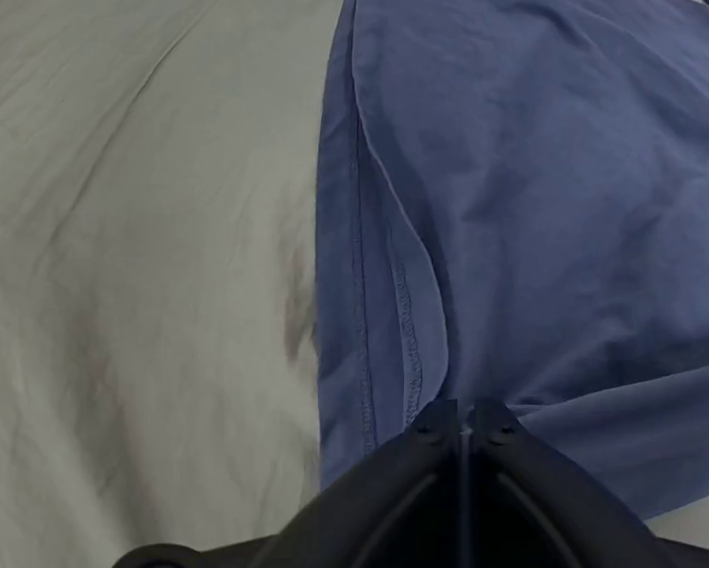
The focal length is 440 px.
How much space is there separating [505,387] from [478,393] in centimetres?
1.1

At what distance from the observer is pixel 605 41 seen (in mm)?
235

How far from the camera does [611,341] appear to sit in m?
0.163

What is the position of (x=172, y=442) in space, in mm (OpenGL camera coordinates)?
(-71, -60, -154)

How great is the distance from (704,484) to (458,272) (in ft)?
0.480

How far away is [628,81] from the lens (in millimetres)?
224

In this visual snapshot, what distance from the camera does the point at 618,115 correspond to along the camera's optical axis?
0.212 metres

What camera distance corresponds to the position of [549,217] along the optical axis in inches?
7.37

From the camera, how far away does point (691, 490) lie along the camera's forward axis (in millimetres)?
134

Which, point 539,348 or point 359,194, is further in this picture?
point 359,194

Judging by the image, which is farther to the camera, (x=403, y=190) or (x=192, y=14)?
(x=192, y=14)

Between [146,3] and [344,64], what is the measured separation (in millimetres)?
170

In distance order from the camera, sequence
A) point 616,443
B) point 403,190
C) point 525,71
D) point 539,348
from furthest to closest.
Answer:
1. point 525,71
2. point 403,190
3. point 539,348
4. point 616,443

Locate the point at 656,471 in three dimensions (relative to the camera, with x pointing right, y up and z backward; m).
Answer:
(0.113, -0.081, -0.136)

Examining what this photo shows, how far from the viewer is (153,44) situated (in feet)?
0.775

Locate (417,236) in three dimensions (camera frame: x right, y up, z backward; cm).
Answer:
(2.7, 2.0, -18.3)

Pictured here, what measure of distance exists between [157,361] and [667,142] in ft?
0.959

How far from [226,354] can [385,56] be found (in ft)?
0.601

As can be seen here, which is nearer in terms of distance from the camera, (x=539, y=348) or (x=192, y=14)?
(x=539, y=348)

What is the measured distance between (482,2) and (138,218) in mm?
257

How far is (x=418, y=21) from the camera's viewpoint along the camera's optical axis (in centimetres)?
24.3

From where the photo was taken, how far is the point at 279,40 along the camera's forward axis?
23.8 cm

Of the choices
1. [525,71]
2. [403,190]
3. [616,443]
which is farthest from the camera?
[525,71]
